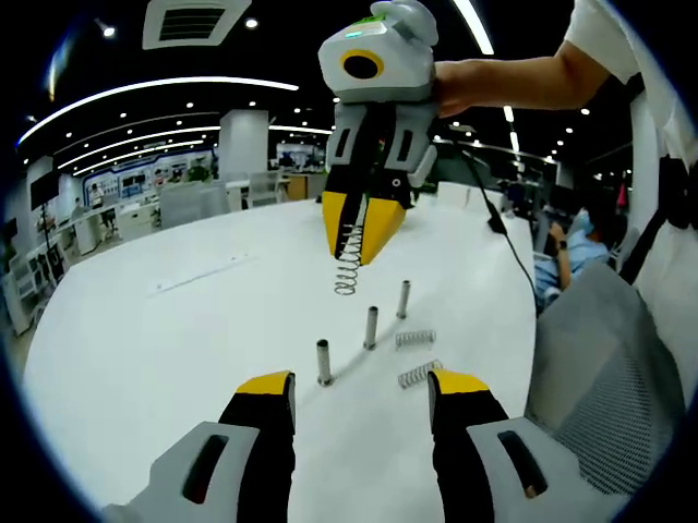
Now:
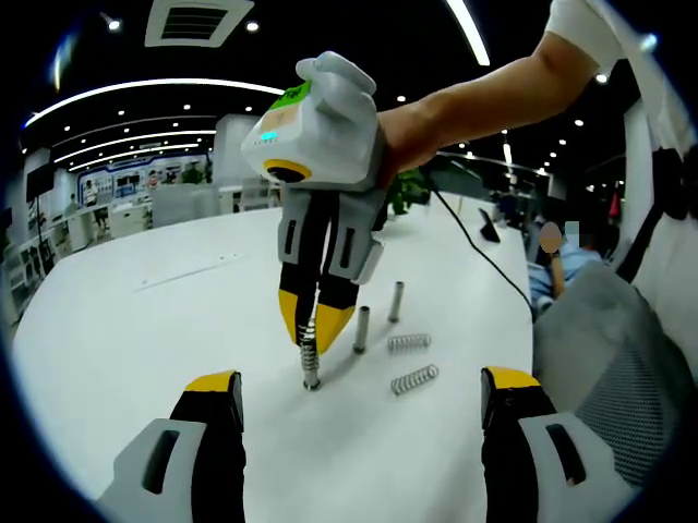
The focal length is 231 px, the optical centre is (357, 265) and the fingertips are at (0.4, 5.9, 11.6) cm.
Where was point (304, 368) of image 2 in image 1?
[319, 365]
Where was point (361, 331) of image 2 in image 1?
[371, 330]
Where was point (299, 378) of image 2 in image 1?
[313, 374]
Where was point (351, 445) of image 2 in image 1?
[361, 436]
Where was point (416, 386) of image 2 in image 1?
[421, 380]
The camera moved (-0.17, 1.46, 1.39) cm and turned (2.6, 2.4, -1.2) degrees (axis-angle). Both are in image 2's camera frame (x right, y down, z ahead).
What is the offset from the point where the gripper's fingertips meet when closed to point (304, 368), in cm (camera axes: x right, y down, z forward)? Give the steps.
Same point in image 1: (319, 365)
Lens distortion: too large to triangulate
Depth ≈ 18.8 cm
Right of the camera ≈ -4.7 cm
Down from the camera ≈ 9.2 cm
From the fingertips = (right, down, depth) − fingertips = (-4.7, 9.2, 18.8) − (0.4, 5.9, 11.6) = (-5.1, 3.3, 7.2) cm
If I closed now, would that point be between the fingertips? no
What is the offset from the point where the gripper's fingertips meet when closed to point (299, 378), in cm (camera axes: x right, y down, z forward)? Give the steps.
Same point in image 1: (313, 374)
Lens distortion: too large to triangulate
Depth ≈ 21.1 cm
Right of the camera ≈ -5.9 cm
Down from the camera ≈ 11.5 cm
From the fingertips = (right, down, depth) − fingertips = (-5.9, 11.5, 21.1) − (0.4, 5.9, 11.6) = (-6.3, 5.6, 9.5) cm
If I closed now, would that point be between the fingertips? no
